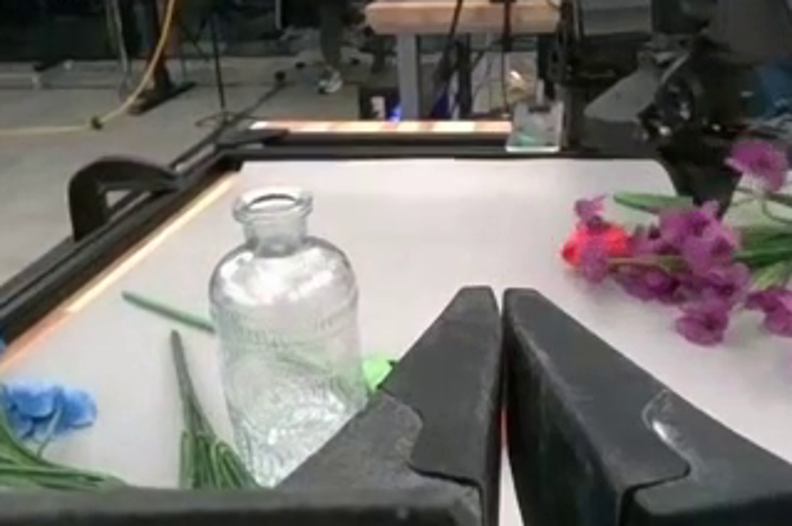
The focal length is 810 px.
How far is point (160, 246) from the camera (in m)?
0.626
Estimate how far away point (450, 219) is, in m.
0.645
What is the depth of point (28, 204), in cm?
327.0
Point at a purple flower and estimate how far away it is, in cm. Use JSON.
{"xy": [758, 160], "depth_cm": 48.7}
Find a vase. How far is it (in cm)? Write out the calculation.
Location: (284, 291)
Edge pixels: (219, 345), (356, 323)
Size in pixels = √((356 − 219)² + (345 − 323)²) = 139 px
True size ≈ 6.1 cm
Distance = focal length × true size / size in pixels = 810 × 6.1 / 139 = 35.5 cm
